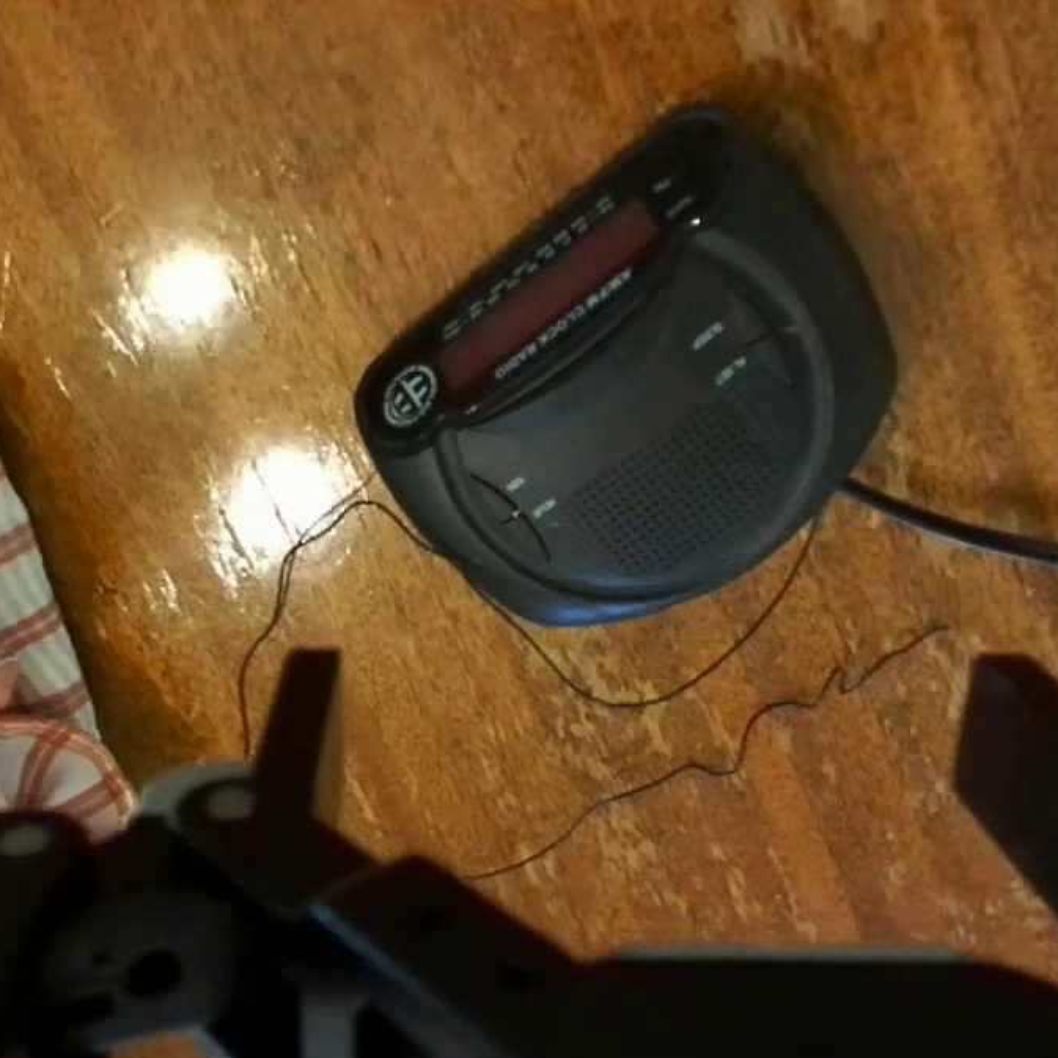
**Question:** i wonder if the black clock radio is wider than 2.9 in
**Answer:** Yes

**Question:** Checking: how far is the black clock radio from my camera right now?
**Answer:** About 11 in

